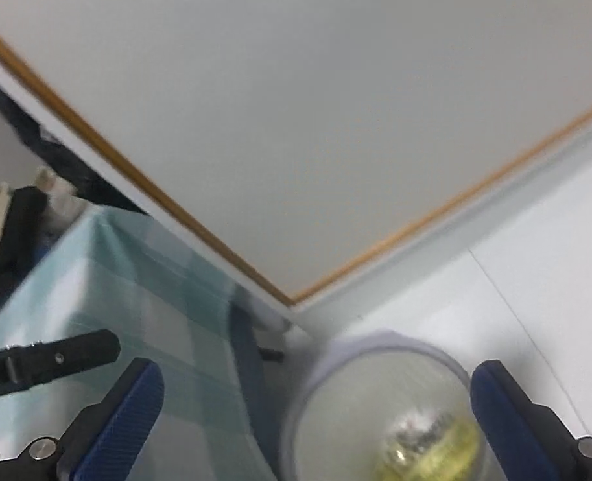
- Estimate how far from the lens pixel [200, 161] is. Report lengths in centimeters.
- It's 39 cm away.
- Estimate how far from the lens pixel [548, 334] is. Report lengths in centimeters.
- It's 47 cm away.
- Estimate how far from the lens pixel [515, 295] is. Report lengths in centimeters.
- It's 53 cm away.
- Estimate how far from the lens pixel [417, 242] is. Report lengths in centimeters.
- It's 55 cm away.
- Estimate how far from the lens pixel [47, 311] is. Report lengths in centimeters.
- It's 38 cm away.
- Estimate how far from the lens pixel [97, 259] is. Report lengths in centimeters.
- It's 38 cm away.
